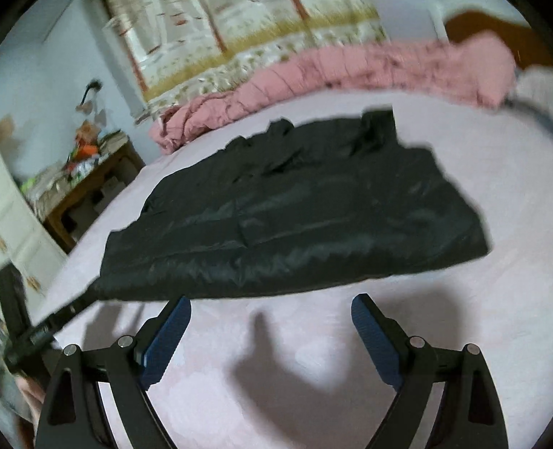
How far does the camera sit from the surface at <359, 269>? [cm] Answer: 15.9cm.
At what distance from the camera does the surface at <248, 359> appear? [cm] Answer: 14.9cm.
I need the actual distance from the surface at <248, 359> to the surface at <389, 116>, not the on-screen one. [cm] Answer: 36.0cm.
Give me the depth of the surface at <128, 222>. [cm] Answer: 51.9cm.
Which one is closer up, the surface at <389, 116> or the surface at <319, 406>? Answer: The surface at <319, 406>.
Which one is more distant from the lens: the surface at <192, 291> or the surface at <283, 275>? Answer: The surface at <192, 291>.
what is distance between the surface at <192, 291> and the surface at <319, 406>
[cm] Answer: 15.8cm.
